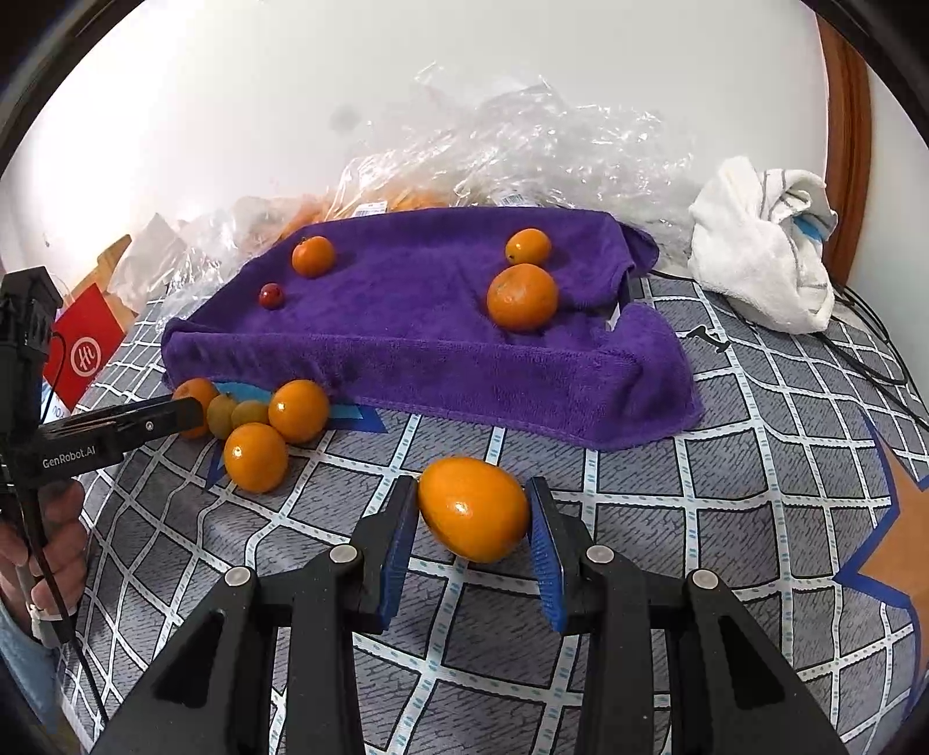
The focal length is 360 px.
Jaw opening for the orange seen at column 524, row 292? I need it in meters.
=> Looks like 0.040 meters.
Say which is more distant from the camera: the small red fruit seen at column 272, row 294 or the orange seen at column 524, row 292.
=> Looks like the small red fruit.
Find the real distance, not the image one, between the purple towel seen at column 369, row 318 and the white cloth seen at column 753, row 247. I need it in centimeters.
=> I get 27.0 centimeters.
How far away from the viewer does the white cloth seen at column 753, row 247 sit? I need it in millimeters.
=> Roughly 168 millimeters from the viewpoint.
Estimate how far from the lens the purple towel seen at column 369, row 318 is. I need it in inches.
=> I'd estimate 9.3 inches.
